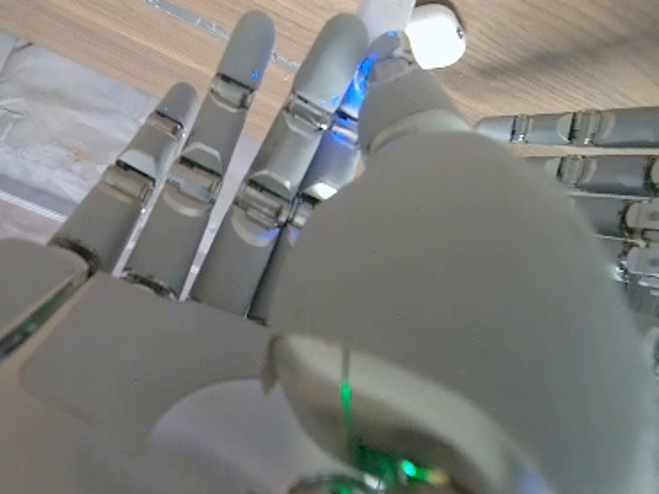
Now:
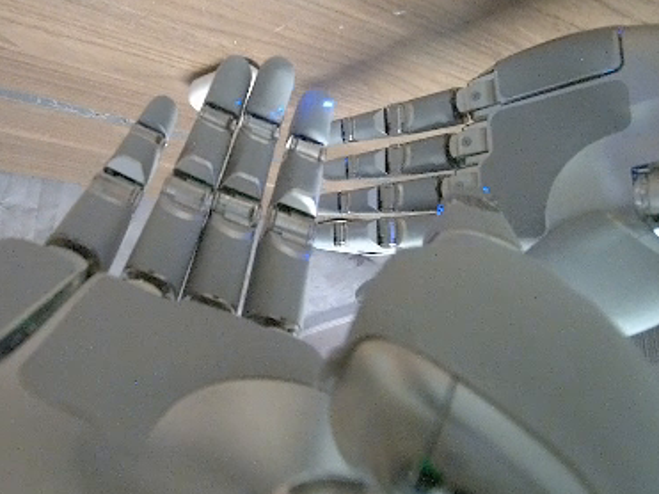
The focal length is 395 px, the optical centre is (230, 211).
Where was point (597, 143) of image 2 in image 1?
out of view
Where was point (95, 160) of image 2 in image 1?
hidden
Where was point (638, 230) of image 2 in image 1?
out of view
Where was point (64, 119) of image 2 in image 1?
[216, 46]
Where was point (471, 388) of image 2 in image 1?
moved
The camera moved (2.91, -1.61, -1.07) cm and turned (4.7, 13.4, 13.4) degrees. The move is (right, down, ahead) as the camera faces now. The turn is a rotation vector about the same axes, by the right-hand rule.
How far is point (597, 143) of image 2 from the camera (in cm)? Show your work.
In image 1: out of view, so can't triangulate
Depth by eye ≈ 15.9 cm
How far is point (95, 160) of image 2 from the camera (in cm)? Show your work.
In image 1: hidden, so can't triangulate
Depth by eye ≈ 48.7 cm
